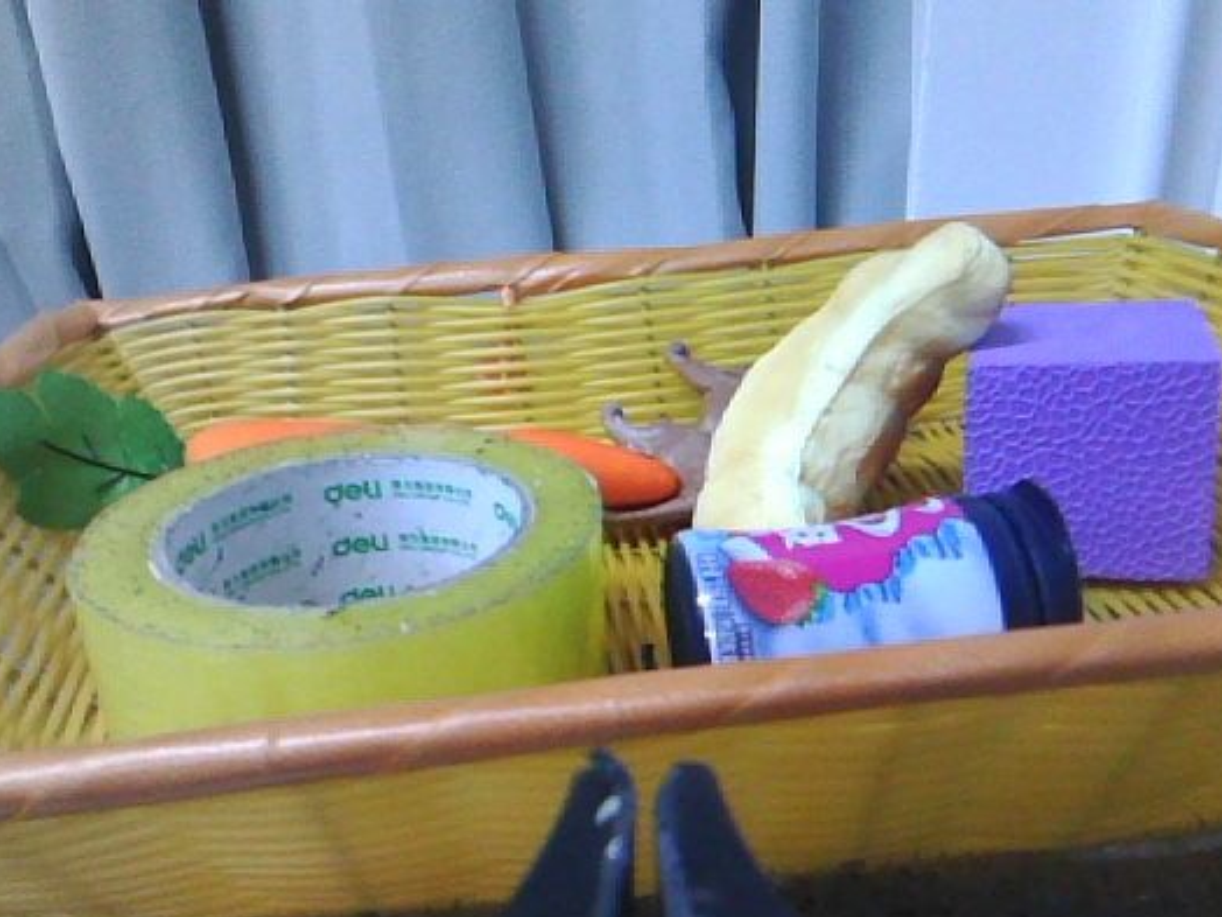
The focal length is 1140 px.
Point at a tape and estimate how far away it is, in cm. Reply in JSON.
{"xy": [343, 582], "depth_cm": 29.5}
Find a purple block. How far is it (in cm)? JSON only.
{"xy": [1097, 432], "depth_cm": 28.7}
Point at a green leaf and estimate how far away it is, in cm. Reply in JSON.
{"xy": [68, 444], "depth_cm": 32.1}
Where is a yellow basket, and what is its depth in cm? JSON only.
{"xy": [577, 722], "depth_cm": 15.7}
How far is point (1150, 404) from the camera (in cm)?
28.0
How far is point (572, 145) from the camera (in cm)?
59.7
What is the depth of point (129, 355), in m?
0.400
